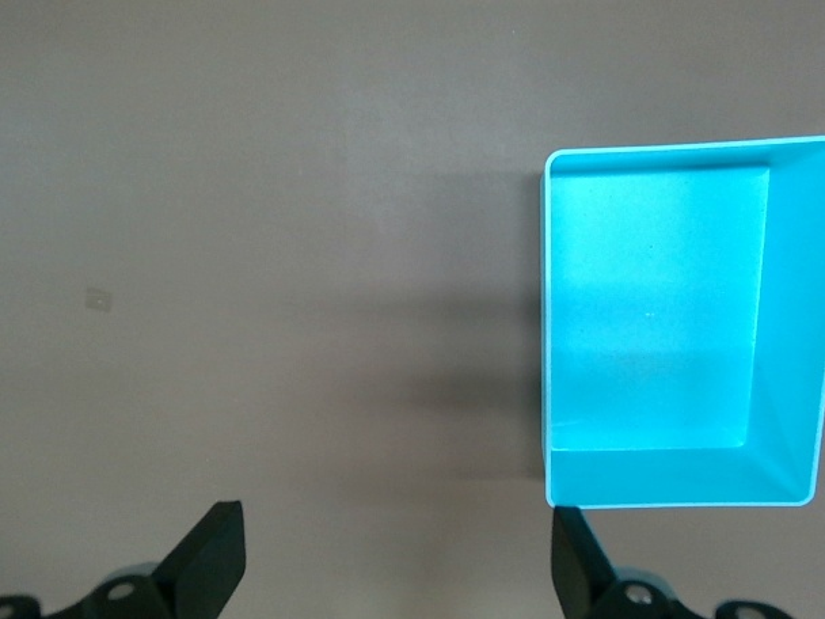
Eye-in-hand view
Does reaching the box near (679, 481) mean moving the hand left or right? right
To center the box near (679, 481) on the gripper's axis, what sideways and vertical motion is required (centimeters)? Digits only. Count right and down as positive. (25.6, 13.5)
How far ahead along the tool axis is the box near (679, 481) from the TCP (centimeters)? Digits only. 34.4
